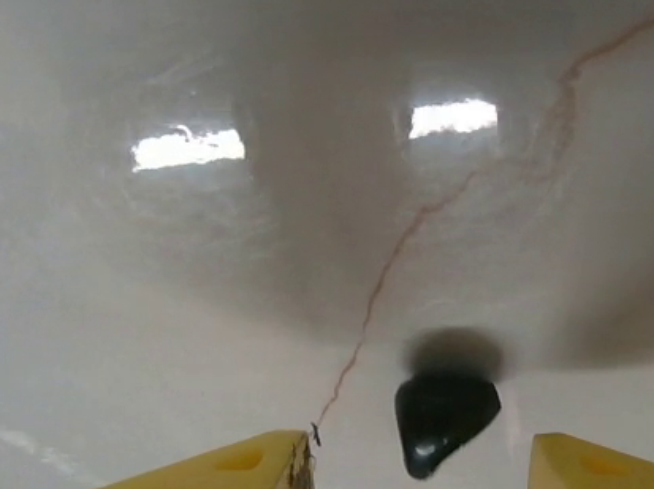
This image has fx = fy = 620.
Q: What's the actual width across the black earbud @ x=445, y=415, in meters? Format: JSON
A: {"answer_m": 0.016}
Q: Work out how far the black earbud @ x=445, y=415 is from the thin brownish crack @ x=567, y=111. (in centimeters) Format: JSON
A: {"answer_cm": 5.0}
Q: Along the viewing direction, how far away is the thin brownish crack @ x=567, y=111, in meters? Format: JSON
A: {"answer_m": 0.066}
